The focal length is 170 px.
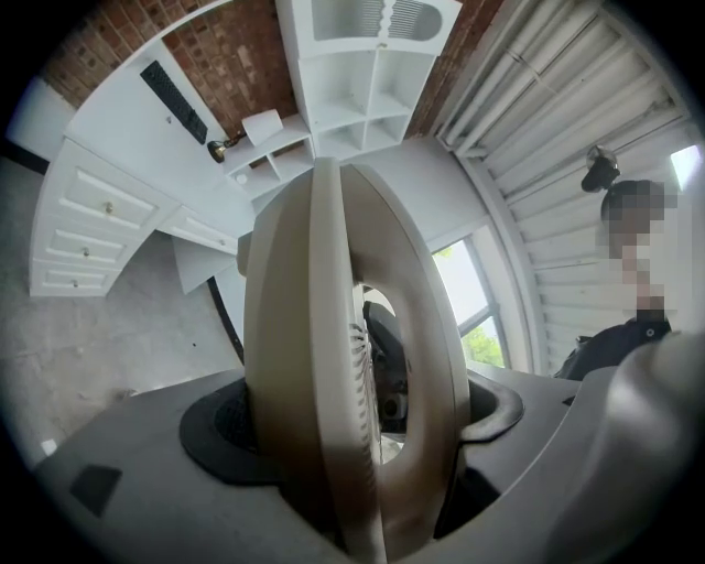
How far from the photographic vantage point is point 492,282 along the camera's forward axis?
1.66 m

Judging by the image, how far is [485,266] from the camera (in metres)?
1.68

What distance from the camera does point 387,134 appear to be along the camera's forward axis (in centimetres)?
101.4

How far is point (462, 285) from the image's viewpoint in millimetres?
1696

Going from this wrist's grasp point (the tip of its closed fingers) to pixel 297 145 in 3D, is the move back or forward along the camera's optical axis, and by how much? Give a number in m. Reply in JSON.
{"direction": "forward", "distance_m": 0.859}

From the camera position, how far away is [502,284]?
1520mm

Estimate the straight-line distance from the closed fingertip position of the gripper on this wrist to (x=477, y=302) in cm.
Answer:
214.0

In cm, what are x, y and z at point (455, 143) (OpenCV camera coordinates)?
(91.5, -127.7, 114.8)

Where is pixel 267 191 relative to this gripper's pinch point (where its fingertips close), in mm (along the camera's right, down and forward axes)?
(-610, -664, 859)

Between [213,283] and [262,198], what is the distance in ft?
2.93

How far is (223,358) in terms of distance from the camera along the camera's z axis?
110.0 cm

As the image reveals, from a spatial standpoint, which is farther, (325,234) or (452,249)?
(452,249)

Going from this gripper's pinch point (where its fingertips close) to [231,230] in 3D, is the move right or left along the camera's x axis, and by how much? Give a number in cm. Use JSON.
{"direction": "left", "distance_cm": 57.4}

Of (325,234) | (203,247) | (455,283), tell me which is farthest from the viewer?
(455,283)

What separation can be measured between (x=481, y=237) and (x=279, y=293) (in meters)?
2.09

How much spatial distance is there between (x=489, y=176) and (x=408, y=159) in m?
0.91

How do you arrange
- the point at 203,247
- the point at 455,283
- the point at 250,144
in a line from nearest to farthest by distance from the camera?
1. the point at 250,144
2. the point at 203,247
3. the point at 455,283

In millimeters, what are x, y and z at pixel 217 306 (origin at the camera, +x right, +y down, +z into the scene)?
(-1271, 232, 1264)

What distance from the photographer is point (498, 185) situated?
129.1 centimetres

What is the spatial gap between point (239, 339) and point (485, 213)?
105.95 inches

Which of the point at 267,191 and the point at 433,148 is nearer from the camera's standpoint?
the point at 267,191

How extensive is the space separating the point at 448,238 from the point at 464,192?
0.58 metres

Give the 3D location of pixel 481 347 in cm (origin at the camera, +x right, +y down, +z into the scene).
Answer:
(155.9, 82.4, 171.5)

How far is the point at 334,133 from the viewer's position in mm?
981

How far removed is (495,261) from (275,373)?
213.3cm

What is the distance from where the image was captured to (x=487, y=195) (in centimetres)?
131.6

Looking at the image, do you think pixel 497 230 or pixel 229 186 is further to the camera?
pixel 497 230
